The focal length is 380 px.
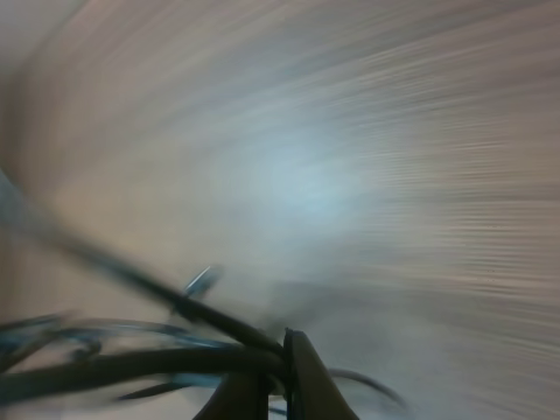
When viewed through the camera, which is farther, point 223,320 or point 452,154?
point 223,320

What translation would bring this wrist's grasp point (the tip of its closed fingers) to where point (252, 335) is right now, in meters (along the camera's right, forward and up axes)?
(-0.023, 0.227, -0.072)

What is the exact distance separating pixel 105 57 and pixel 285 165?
0.392m

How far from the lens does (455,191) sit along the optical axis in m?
0.219

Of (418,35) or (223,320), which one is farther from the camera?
(223,320)

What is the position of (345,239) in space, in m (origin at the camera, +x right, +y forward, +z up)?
(0.046, 0.266, -0.021)

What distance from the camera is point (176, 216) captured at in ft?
1.322

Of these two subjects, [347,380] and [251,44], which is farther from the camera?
[251,44]

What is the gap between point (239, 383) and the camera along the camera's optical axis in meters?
0.065

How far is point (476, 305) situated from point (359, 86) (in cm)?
15.9

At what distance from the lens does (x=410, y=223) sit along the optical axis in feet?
0.775

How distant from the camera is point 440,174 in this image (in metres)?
0.225

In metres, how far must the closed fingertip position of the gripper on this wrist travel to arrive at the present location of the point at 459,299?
0.159

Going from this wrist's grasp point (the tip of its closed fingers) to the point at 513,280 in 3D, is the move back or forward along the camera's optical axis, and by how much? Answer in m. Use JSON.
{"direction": "forward", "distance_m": 0.103}

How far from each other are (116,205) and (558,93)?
47.5 centimetres

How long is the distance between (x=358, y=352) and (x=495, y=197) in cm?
13.2

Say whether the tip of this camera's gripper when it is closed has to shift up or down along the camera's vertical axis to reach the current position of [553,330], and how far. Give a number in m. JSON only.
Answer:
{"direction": "down", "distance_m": 0.025}

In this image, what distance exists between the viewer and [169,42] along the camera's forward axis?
429 mm

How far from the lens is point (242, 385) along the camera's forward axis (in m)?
0.064

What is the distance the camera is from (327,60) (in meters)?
0.283

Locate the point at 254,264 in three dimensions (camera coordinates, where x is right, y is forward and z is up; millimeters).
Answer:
(-21, 324, -46)

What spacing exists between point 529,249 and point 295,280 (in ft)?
0.517

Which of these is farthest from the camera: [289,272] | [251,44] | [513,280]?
[251,44]

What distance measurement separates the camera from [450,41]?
0.224m

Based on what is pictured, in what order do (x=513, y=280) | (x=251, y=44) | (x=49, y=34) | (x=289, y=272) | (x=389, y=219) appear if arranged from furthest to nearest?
(x=49, y=34) > (x=251, y=44) > (x=289, y=272) > (x=389, y=219) > (x=513, y=280)

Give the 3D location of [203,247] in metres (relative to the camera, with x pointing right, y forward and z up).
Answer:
(-0.075, 0.372, -0.037)

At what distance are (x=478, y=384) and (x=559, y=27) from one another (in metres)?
0.192
